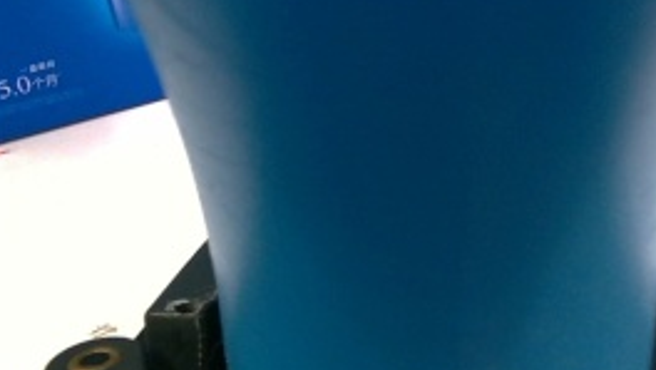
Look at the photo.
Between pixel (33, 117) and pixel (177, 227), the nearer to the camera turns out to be pixel (177, 227).
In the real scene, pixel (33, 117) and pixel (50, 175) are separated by 0.061 m, point to point.
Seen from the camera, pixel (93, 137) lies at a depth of 0.336 m.
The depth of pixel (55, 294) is 0.214 m.
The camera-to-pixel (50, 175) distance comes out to 0.300 m.
